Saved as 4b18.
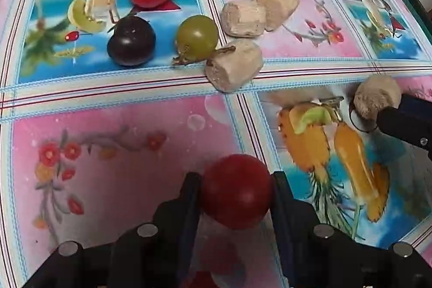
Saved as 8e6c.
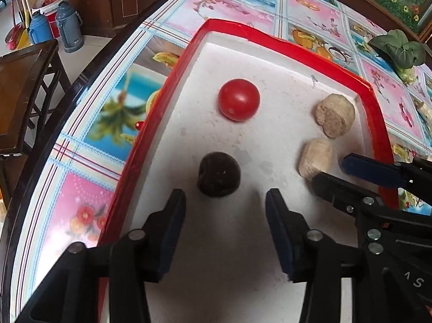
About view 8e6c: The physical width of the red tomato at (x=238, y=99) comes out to 1.2 in.
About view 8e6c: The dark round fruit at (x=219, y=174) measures 1.0 in across.
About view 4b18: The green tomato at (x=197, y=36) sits 5.5 in from the camera.
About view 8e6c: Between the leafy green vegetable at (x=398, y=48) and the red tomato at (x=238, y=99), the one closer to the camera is the red tomato.
